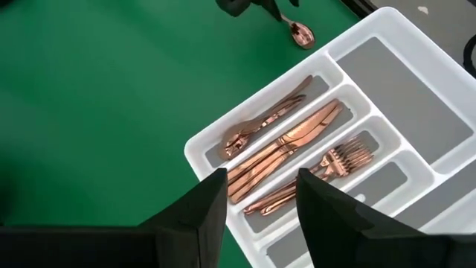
What distance is the copper fork near (349, 155) from the camera at? Give it in cm. Roughly is fine. Return JSON. -> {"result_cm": 35}
What distance is the spoon near (301, 33) from the camera at? Give it in cm. Roughly is fine. Return JSON. -> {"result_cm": 42}
Where's the copper fork near (349, 155) relative to the claw, left or right? Return JSON. -> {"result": "right"}
Left or right: which way must the jaws travel to line up with the spoon near (301, 33)? Return JSON. -> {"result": "right"}
